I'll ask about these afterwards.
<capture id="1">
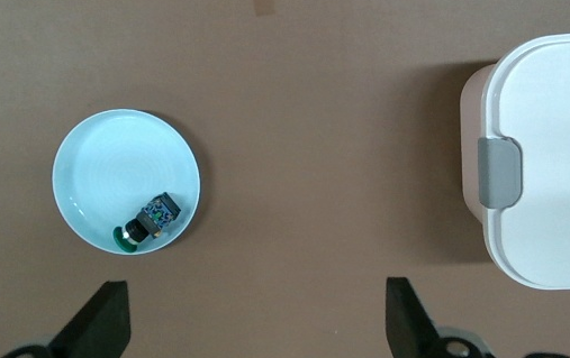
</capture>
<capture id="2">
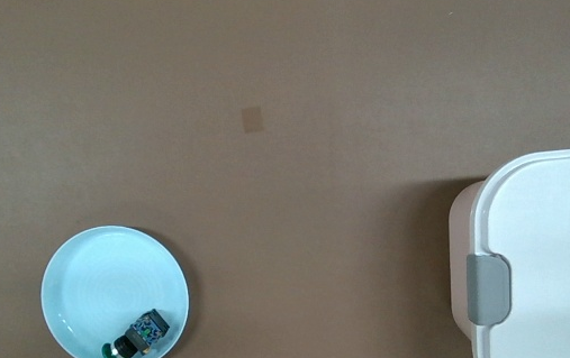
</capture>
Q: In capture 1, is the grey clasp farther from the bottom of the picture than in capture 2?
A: Yes.
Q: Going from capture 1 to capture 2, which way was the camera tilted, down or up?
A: Up.
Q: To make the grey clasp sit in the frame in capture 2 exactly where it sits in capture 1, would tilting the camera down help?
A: Yes.
